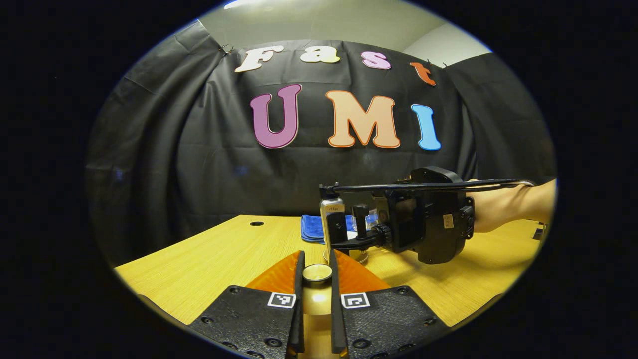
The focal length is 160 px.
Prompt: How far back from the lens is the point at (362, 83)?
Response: 65.5 centimeters

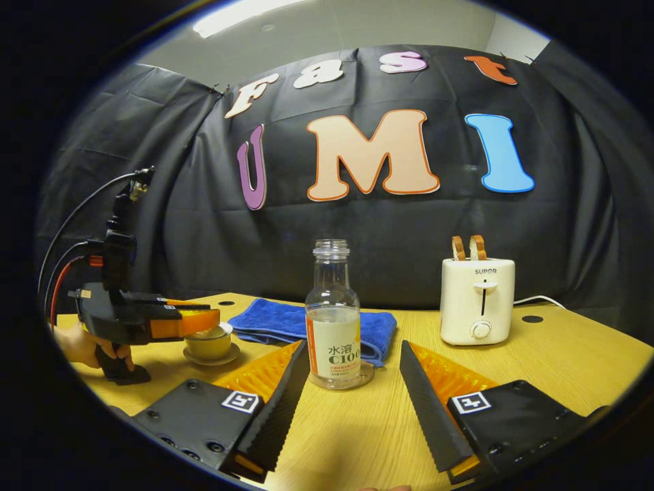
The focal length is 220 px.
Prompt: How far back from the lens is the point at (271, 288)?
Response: 74.1 centimeters

